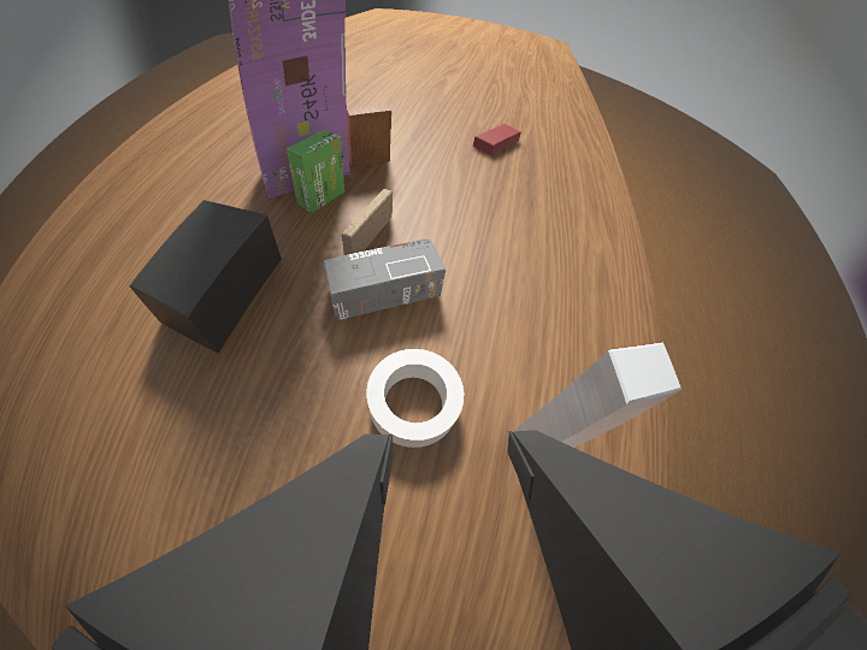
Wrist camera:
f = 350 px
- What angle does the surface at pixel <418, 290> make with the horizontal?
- 90 deg
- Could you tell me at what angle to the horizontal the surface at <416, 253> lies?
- 0 deg
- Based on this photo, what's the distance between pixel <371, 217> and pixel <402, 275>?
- 6 cm
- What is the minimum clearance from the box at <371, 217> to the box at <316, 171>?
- 5 cm
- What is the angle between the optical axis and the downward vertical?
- 32 deg
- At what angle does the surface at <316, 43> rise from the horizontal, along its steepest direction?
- 90 deg
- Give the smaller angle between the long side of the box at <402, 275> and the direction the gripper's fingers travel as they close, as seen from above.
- 19 deg
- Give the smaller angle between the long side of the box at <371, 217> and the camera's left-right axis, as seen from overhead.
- 66 deg
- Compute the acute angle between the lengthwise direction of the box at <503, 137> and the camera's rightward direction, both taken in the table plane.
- 50 deg
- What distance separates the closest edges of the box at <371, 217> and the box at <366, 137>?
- 7 cm
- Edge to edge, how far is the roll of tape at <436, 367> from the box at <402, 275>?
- 4 cm
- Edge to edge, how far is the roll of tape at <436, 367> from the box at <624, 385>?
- 3 cm
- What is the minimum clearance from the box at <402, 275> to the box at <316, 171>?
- 8 cm
